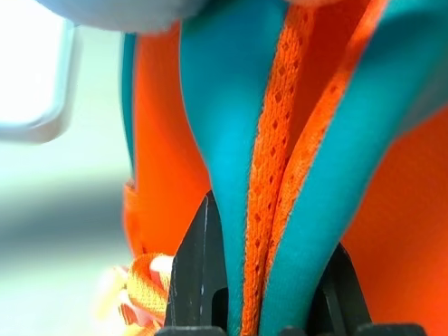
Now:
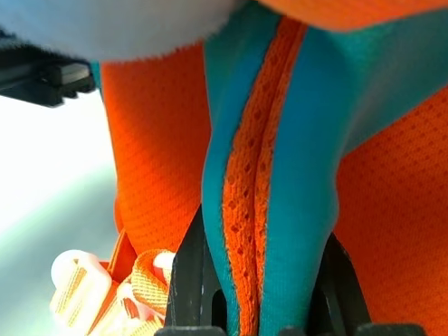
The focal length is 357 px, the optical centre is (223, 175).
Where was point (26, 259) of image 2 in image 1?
out of view
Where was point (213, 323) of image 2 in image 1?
on the gripper
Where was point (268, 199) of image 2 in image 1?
moved
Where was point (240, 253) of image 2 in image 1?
moved
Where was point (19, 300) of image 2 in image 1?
out of view
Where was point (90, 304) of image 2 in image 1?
out of view
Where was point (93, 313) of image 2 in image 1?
out of view
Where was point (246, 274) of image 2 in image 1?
moved
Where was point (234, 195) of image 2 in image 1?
moved
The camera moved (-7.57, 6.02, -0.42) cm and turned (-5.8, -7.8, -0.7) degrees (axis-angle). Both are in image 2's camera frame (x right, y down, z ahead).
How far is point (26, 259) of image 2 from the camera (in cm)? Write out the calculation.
Same point in image 1: out of view, so can't triangulate
Estimated depth ≈ 27.0 cm
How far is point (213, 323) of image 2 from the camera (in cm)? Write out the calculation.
Same point in image 1: it moves with the camera, so can't triangulate
Estimated depth ≈ 6.9 cm
